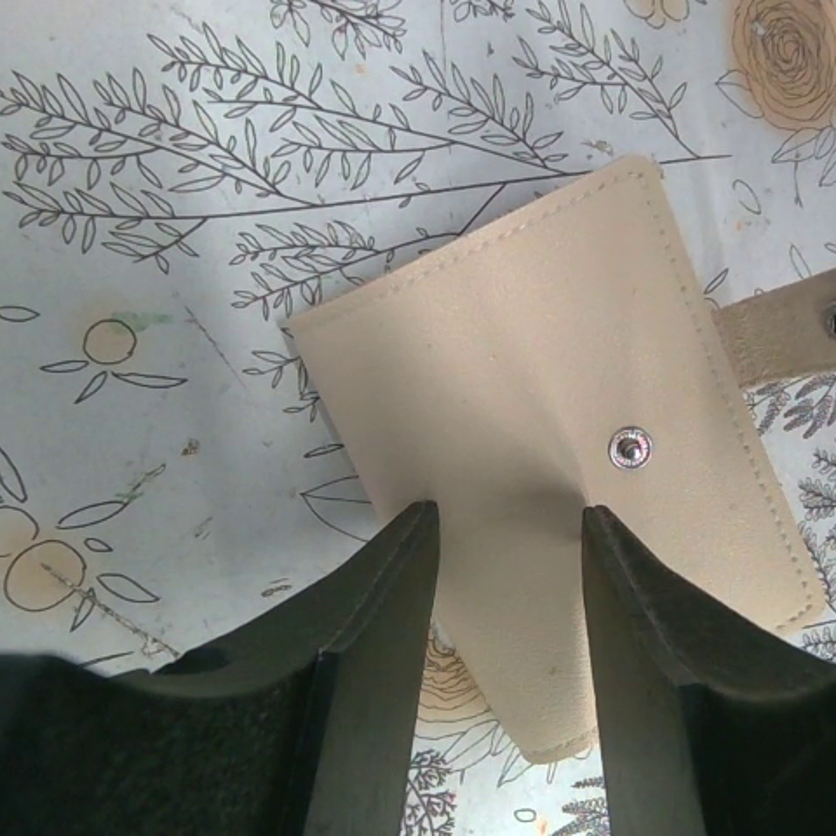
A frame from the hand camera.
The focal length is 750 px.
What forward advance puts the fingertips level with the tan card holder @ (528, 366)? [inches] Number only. 0.8
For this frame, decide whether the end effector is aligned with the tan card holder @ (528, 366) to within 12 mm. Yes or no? No
